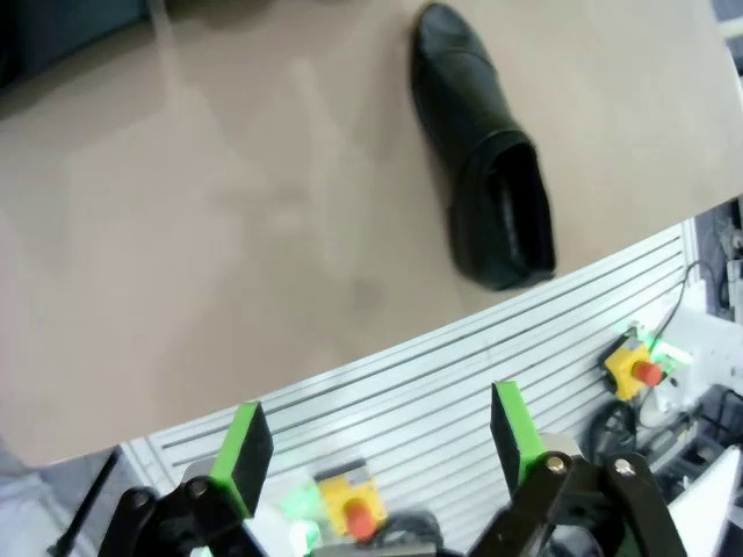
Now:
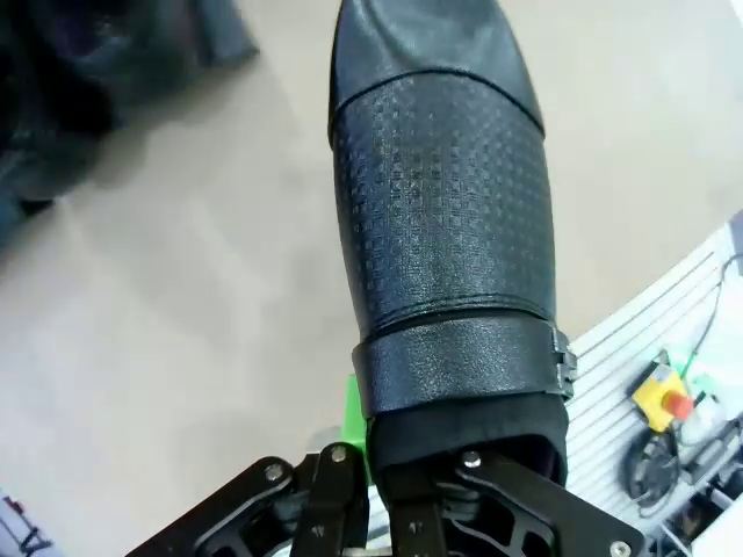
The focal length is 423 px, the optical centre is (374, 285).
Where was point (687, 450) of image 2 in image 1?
[644, 433]
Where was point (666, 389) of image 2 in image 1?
[636, 358]
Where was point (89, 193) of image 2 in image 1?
[192, 31]
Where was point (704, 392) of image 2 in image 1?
[665, 373]
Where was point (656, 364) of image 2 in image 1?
[626, 338]
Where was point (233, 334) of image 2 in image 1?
[303, 187]
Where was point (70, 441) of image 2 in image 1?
[73, 288]
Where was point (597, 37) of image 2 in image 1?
[622, 40]
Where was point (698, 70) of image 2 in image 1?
[692, 88]
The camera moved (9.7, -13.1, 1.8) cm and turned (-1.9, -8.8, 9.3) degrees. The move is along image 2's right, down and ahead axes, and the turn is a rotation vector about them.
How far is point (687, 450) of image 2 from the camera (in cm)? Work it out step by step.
Same point in image 1: (644, 433)
Lens distortion: too large to triangulate
Depth: about 59.6 cm
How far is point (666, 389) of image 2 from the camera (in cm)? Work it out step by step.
Same point in image 1: (636, 358)
Lens distortion: too large to triangulate
Depth: about 50.5 cm
